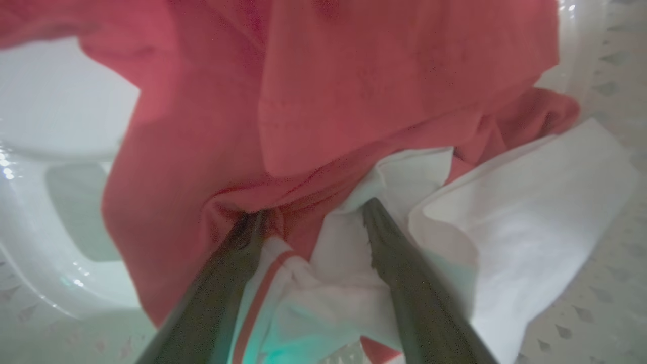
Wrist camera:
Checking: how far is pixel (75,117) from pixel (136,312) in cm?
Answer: 10.0 cm
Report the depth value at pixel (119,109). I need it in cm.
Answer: 8.9 cm
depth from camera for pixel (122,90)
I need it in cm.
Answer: 8.8 cm
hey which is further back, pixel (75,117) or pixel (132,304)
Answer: Pixel (132,304)
